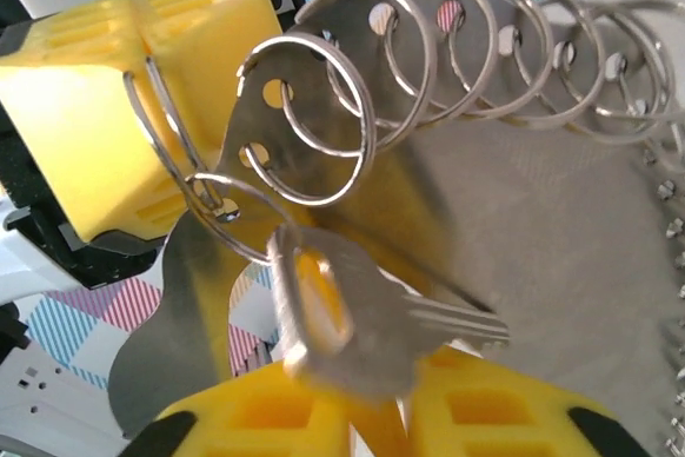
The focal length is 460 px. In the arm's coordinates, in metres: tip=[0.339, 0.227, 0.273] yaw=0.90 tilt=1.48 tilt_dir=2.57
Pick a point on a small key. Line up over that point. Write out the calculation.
Small key: pixel (408, 332)
Going straight down, the gripper lands at: (378, 361)
Error right in the image: about 0.017 m
Error up in the image: about -0.009 m (measured in the arm's xy plane; from this camera angle, the point appears above the landing spot)
Image right, in the arm's axes = (cos(yaw), sin(yaw)) = (cos(0.90), sin(0.90)) = (0.622, 0.783)
Image up, in the arm's axes = (-sin(yaw), cos(yaw)) = (-0.783, 0.622)
Move = error right * image right + error up * image up = 0.017 * (0.622, 0.783) + (-0.009) * (-0.783, 0.622) = (0.018, 0.008) m
Target = tip + move = (0.339, 0.227) + (0.018, 0.008) = (0.357, 0.235) m
Length of the move = sqrt(0.018^2 + 0.008^2) = 0.01970 m
Lined up before the move (within 0.02 m)? 0.01970 < 0.02, so yes
